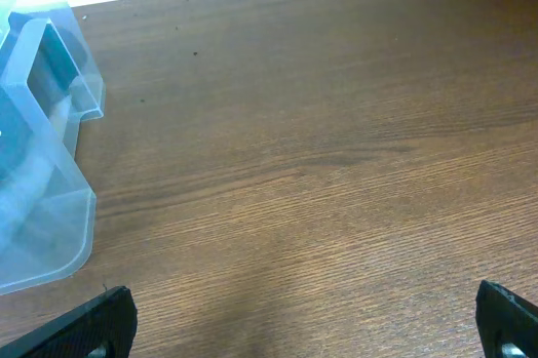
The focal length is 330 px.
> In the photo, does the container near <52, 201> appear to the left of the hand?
yes
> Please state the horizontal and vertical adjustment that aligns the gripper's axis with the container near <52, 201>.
left: 18.6cm / down: 4.7cm
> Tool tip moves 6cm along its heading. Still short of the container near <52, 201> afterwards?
yes
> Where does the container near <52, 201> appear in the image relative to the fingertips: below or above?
above
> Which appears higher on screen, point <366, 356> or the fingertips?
the fingertips
